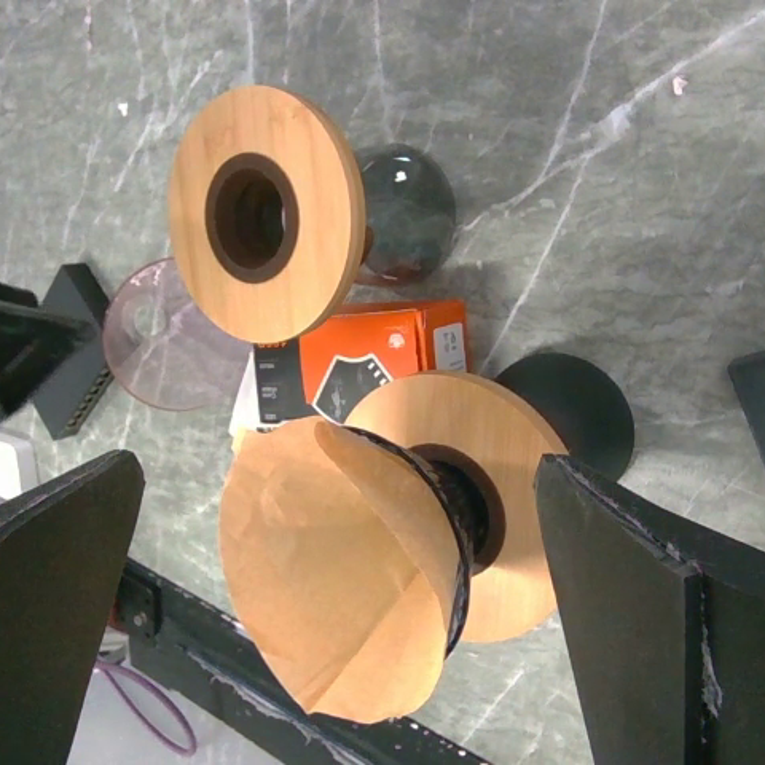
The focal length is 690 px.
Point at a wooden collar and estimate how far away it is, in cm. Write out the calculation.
Pixel: (513, 526)
Endpoints: (423, 372), (552, 614)
Span in the image = sqrt((552 - 423)^2 + (614 - 372)^2) = 274 px
Actual span: about 11.0 cm
Distance = focal length * actual span / span in the image = 690 * 11.0 / 274 = 27.7 cm
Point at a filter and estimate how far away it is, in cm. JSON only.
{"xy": [348, 590], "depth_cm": 27.8}
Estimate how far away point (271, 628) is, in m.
0.264
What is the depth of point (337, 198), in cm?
29.9
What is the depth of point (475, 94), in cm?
40.3
